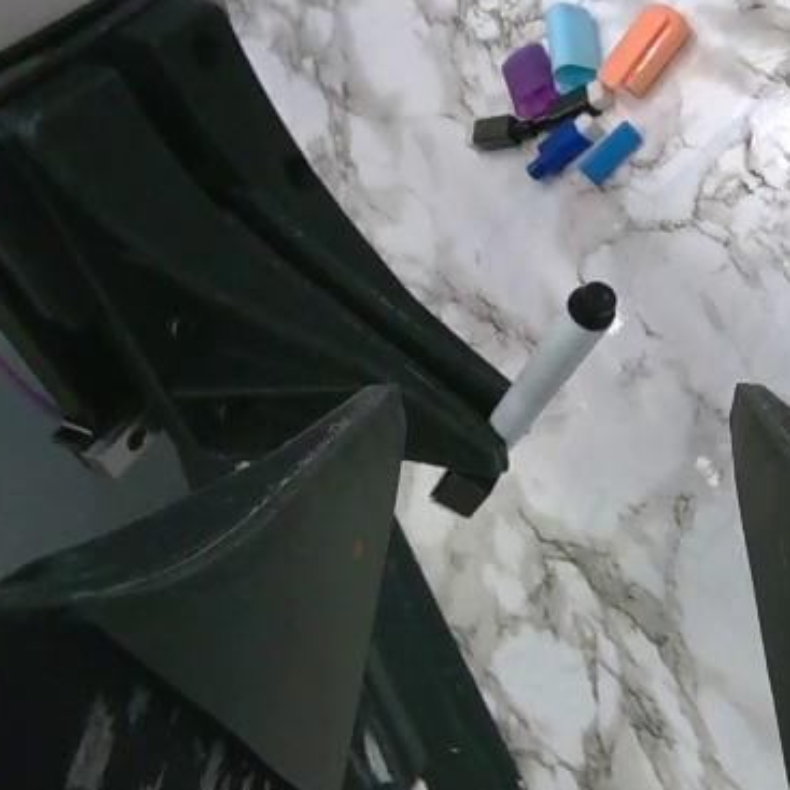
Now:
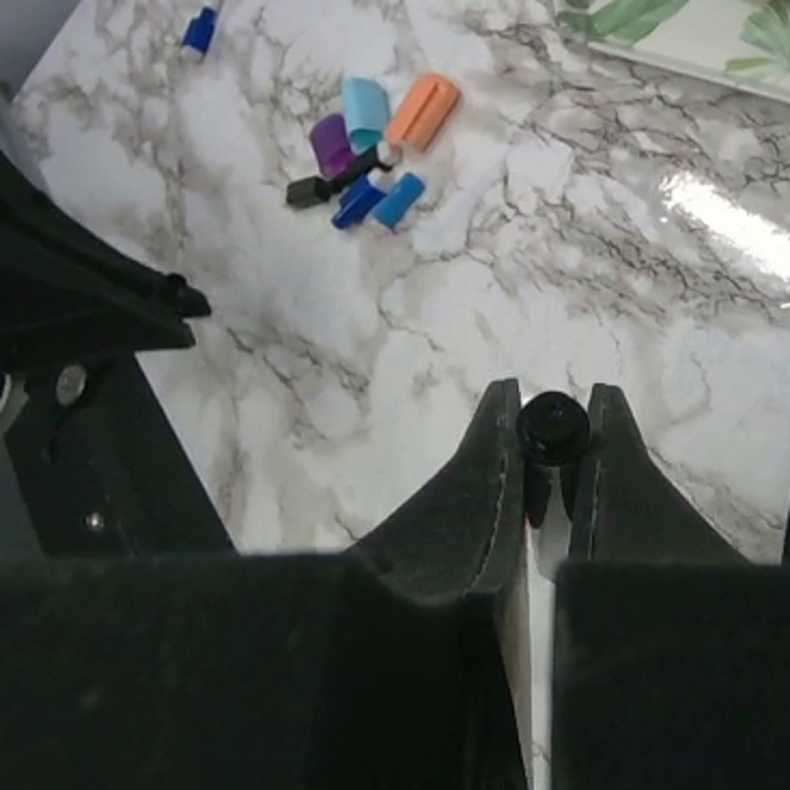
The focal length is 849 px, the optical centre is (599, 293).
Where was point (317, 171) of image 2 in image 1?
[510, 109]
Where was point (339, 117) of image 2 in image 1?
[538, 48]
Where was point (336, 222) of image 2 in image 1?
[532, 171]
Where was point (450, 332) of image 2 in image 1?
[670, 317]
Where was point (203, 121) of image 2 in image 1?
[373, 39]
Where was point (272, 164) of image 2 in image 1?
[452, 95]
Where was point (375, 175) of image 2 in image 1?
[584, 121]
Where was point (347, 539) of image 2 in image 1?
[534, 539]
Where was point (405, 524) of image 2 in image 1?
on the gripper
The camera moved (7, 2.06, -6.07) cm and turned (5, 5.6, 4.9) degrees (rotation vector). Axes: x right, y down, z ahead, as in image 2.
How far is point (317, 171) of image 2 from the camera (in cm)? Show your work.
In image 1: (510, 109)
Lens distortion: small
Corrected for the turn = (510, 109) rotated by (-5, -5.6, -4.9) degrees = (415, 195)
Disparity in x = 415 - 317 = 98 px
Pixels from centre = 415 - 599 = -184 px
Depth = (focal length × move right - pixels from centre × move ahead) / disparity = (849 × 7 - (-184) × (-6.07)) / 98 = (5943 - 1116.88) / 98 = 4826.12 / 98 = 49.2 cm
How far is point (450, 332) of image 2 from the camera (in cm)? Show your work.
In image 1: (670, 317)
Lens distortion: small
Corrected for the turn = (670, 317) rotated by (-5, -5.6, -4.9) degrees = (592, 389)
Disparity in x = 592 - 450 = 142 px
Pixels from centre = 592 - 599 = -7 px
Depth = (focal length × move right - pixels from centre × move ahead) / disparity = (849 × 7 - (-7) × (-6.07)) / 142 = (5943 - 42.49) / 142 = 5900.51 / 142 = 41.6 cm
